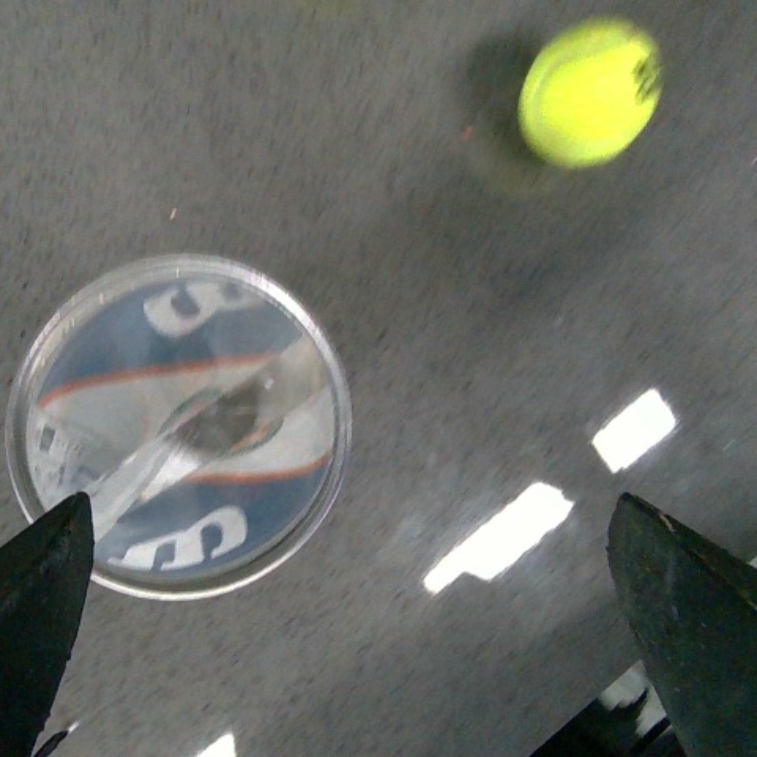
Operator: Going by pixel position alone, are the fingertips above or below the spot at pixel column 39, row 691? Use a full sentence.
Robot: The fingertips appear above the spot at pixel column 39, row 691 in the photo.
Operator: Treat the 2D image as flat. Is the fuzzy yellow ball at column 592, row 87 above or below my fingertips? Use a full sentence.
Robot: The fuzzy yellow ball at column 592, row 87 appears above the fingertips in the 2D image.
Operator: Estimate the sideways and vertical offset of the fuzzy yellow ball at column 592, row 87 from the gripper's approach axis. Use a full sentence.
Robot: In gripper coordinates, pointing the fingers straight at the fuzzy yellow ball at column 592, row 87 calls for a shift of 140 mm to the right and 44 mm up.
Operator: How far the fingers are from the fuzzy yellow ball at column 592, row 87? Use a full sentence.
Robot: Measured at the fingertips, my distance to the fuzzy yellow ball at column 592, row 87 is 299 mm.
